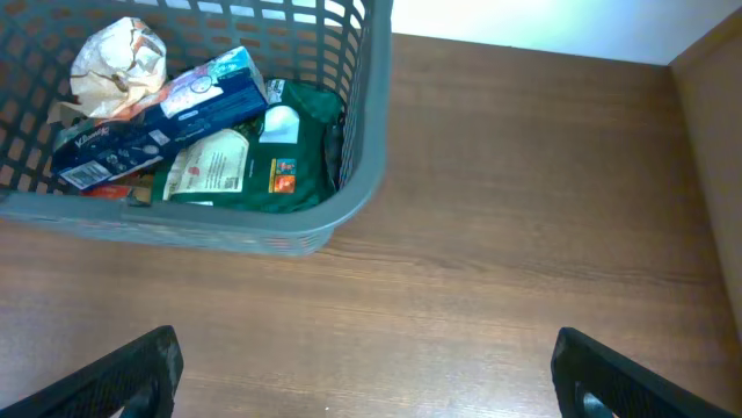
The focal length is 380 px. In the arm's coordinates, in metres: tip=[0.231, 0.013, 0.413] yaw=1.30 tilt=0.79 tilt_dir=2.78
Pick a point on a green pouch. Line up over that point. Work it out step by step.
Green pouch: pixel (253, 168)
Spot straight below the gripper: (341, 349)
Gap right in the image: about -0.108 m
Gap up in the image: about 0.194 m
Image right, in the arm's axes = (cos(yaw), sin(yaw)) = (cos(1.30), sin(1.30)) = (0.267, 0.964)
Image up, in the arm's axes = (-sin(yaw), cos(yaw)) = (-0.964, 0.267)
Move = gap right * image right + gap up * image up = -0.108 * (0.267, 0.964) + 0.194 * (-0.964, 0.267) = (-0.216, -0.052) m
Target = tip + move = (0.231, 0.013) + (-0.216, -0.052) = (0.015, -0.039) m
Distance to move = sqrt((-0.216)^2 + (-0.052)^2) = 0.222 m
Lined up before moving (within 0.02 m)? 0.222 >= 0.02, so no
